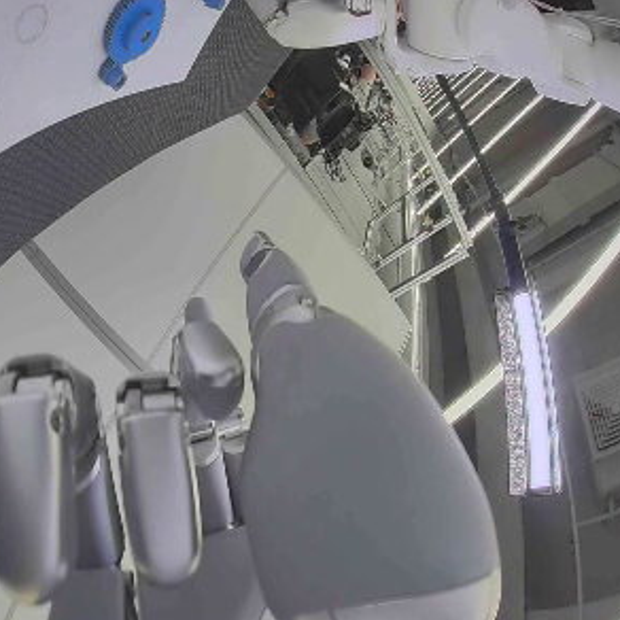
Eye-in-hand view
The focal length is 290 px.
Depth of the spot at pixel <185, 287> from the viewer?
Looks like 97.2 cm.
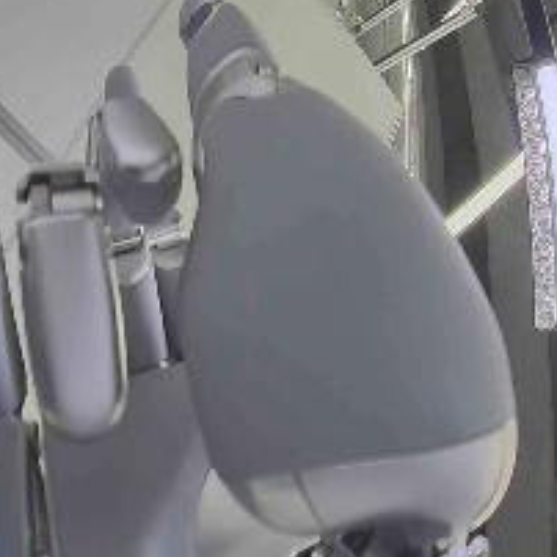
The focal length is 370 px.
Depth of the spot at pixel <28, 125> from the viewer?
Looks like 71.9 cm.
